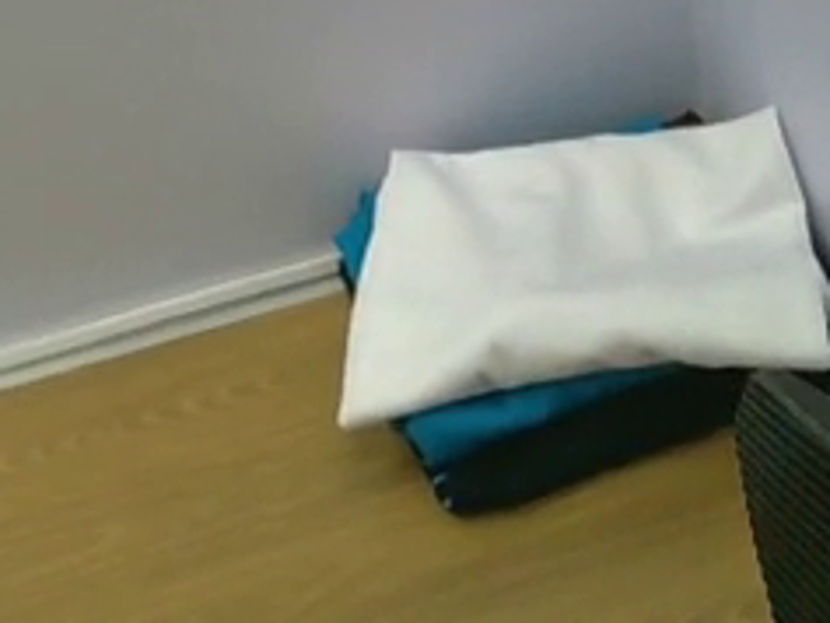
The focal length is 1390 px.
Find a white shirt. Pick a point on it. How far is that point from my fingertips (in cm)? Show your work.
Where the fingertips would meet: at (336, 406), depth ≈ 14.9 cm
White shirt: at (583, 264), depth ≈ 70.0 cm
Forward = object depth - fingertip depth = 70.0 - 14.9 = 55.1 cm
Right of the fingertips ≈ 10.5 cm
Down from the fingertips ≈ -0.1 cm
Straight-line distance = sqrt(forward^2 + right^2 + down^2) = sqrt(55.1^2 + 10.5^2 + (-0.1)^2) = 56.1 cm
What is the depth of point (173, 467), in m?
0.729
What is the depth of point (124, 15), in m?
0.744
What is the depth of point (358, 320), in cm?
70.9
